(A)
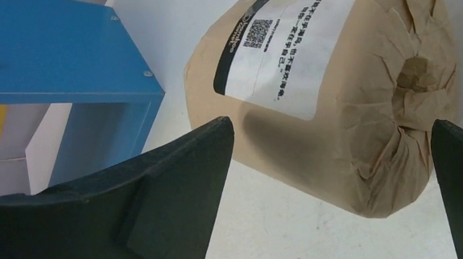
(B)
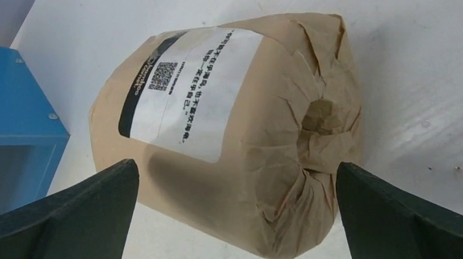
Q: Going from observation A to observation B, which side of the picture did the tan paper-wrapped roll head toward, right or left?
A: left
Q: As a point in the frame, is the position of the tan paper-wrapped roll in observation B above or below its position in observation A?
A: below
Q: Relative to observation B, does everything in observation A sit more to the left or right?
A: right
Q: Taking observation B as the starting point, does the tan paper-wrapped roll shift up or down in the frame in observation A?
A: up
